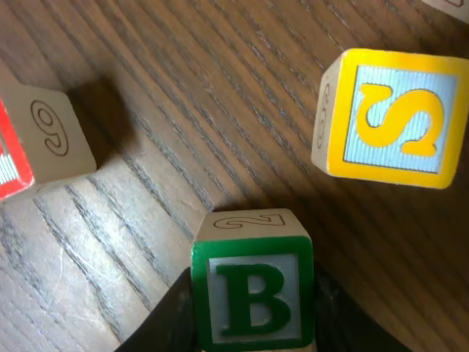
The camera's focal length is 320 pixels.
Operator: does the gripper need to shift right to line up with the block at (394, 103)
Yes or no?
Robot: yes
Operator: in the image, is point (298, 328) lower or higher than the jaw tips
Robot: lower
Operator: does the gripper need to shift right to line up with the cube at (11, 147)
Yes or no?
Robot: no
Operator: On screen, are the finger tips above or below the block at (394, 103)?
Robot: below
